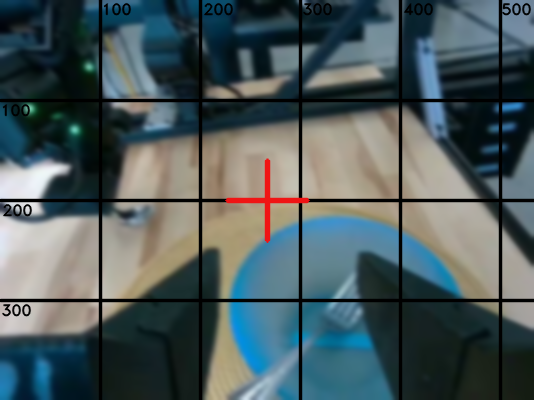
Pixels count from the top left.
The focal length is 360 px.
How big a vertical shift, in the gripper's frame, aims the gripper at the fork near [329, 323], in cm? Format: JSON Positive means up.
{"up_cm": -15.7}

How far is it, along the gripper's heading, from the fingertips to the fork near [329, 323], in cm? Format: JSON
{"value_cm": 17.1}

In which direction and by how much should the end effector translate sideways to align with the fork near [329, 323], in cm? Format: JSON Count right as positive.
{"right_cm": 5.2}

